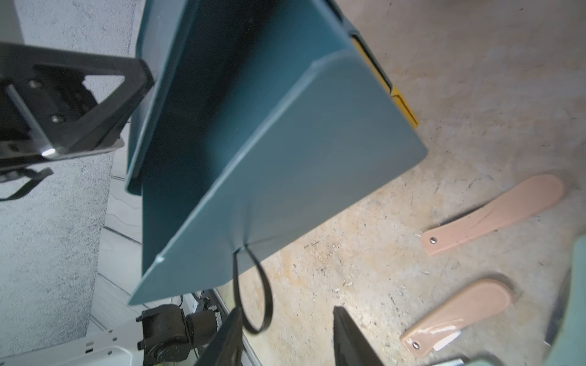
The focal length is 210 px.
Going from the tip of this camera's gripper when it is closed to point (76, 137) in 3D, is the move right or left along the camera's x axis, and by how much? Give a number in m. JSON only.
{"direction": "left", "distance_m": 0.144}

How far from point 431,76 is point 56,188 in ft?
2.383

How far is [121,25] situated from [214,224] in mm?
639

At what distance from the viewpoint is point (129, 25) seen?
1.569 feet

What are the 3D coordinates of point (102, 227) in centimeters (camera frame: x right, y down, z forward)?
(-48.9, 8.0, 53.5)

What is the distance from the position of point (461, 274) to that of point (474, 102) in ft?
0.484

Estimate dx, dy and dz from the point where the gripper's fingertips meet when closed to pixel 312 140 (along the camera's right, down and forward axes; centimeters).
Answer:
(0.6, -6.5, -3.7)

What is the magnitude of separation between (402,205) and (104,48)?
0.667 m

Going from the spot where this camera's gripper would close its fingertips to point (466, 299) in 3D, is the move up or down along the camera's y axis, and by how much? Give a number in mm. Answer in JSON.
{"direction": "down", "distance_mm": 31}

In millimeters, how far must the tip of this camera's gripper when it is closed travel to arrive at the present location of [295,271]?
237

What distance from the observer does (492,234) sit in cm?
17.2

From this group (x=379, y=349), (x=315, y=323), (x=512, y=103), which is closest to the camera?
(x=512, y=103)

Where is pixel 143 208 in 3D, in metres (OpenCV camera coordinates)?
(-0.118, 0.011, 0.166)

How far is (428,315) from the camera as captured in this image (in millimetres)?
191

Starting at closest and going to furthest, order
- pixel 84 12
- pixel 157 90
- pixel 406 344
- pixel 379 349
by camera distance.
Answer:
pixel 157 90 → pixel 406 344 → pixel 379 349 → pixel 84 12

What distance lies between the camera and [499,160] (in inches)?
6.85

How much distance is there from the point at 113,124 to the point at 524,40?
33.7cm

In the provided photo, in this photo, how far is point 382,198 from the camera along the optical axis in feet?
0.789

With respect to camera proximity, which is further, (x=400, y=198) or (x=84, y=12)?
(x=84, y=12)

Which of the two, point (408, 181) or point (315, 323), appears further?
point (315, 323)

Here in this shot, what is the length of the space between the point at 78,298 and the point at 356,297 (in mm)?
716

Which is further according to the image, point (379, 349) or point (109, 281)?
point (109, 281)

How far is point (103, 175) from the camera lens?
0.509m

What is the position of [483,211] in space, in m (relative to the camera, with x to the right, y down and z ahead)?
(0.162, 0.013, 0.171)

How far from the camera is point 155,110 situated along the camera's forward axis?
0.121m

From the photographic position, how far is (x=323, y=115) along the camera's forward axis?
53mm

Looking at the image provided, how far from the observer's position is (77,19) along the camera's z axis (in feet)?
1.396
